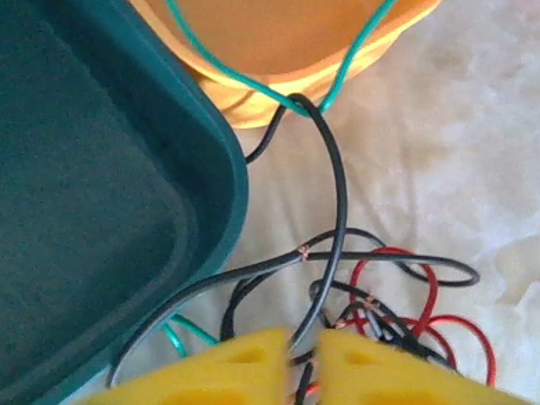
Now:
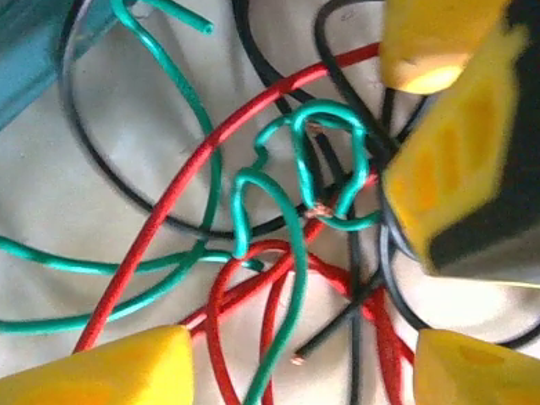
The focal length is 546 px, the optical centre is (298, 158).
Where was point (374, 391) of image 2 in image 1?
out of view
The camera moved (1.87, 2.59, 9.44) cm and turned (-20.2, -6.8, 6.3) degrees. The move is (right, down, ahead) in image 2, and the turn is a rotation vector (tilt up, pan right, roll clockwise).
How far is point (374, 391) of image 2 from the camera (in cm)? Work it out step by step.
In image 1: out of view, so can't triangulate
Estimated depth ≈ 15.0 cm
